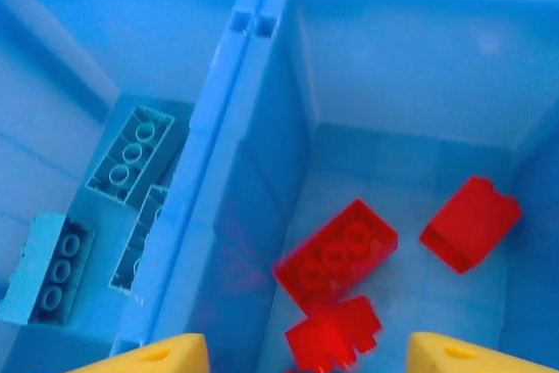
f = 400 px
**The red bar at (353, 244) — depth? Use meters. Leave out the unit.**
0.214

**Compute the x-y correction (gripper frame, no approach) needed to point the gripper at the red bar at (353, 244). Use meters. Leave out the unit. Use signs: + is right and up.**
(0.026, -0.042)

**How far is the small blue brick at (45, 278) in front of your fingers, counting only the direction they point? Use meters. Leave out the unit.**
0.114

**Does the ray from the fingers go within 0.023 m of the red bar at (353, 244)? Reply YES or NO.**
NO

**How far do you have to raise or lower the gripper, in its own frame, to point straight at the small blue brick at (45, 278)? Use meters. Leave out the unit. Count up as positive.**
-0.065

